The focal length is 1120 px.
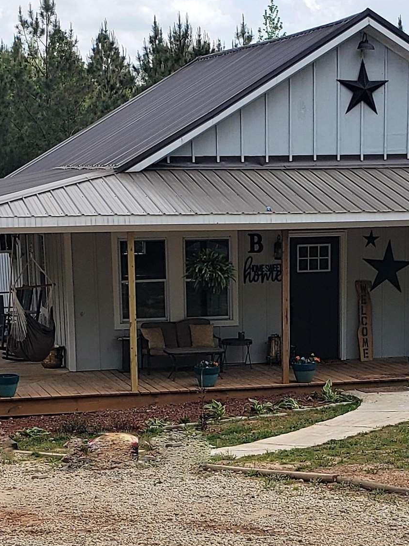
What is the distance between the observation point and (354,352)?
57.7 feet

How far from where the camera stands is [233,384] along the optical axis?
15.3m

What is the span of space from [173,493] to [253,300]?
22.9ft

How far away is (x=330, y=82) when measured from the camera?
17.4 m

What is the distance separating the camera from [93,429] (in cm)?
1355

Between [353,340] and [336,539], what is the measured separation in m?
9.12

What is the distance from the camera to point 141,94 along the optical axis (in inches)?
986

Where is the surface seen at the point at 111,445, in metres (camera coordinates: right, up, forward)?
(-1.06, -1.97, 12.76)

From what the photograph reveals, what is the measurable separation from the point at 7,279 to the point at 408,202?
34.6ft

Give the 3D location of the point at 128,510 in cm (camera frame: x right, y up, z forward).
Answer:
(-68, -211, 989)

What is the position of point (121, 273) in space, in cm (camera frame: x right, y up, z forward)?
(-119, -1, 1628)

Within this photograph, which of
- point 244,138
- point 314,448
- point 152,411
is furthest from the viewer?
point 244,138

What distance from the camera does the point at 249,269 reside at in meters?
17.1

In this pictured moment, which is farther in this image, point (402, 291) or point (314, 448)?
point (402, 291)

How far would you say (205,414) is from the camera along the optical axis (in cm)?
1416

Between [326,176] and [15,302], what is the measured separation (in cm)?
572

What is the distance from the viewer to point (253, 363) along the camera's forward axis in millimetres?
17140

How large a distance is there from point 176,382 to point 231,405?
1.01 m

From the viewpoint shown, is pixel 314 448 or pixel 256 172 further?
pixel 256 172

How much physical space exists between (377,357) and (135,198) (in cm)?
509

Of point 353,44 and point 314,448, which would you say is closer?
point 314,448

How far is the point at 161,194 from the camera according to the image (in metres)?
15.2

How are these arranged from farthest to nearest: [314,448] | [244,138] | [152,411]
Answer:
[244,138]
[152,411]
[314,448]
